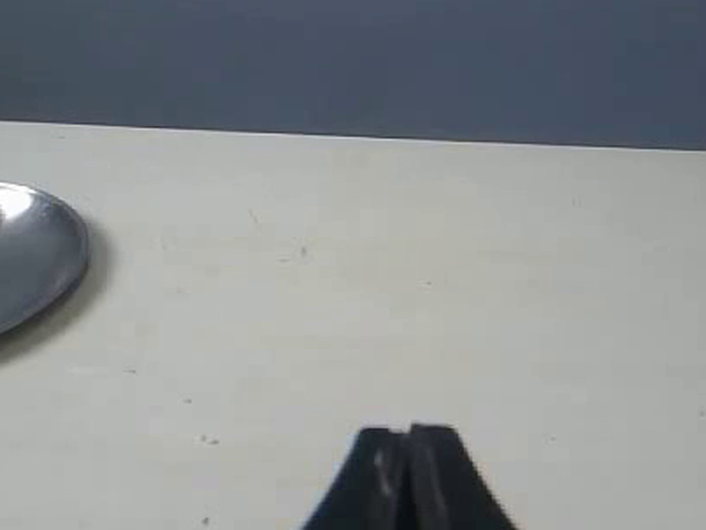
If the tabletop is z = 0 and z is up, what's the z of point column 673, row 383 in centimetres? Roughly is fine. 0
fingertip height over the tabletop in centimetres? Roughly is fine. 21
